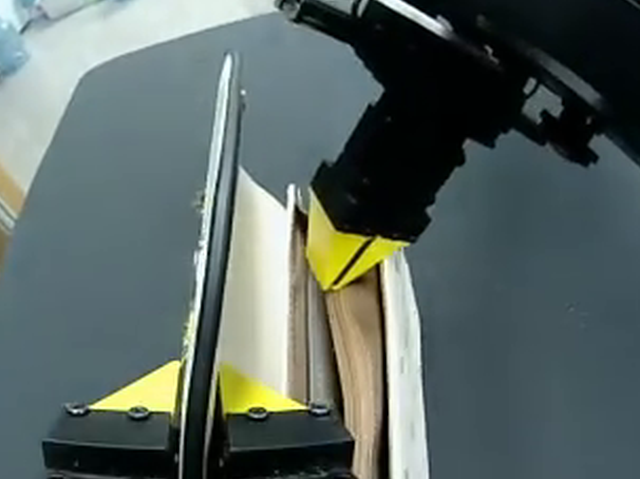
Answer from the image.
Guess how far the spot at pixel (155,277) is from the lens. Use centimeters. 37.6cm
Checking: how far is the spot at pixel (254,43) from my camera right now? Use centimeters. 59.5cm
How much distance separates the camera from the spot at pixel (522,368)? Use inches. 11.4in
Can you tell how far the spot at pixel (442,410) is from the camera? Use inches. 11.1in
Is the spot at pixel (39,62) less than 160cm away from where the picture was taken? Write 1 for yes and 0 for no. 0
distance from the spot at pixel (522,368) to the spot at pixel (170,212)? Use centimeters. 34.5cm
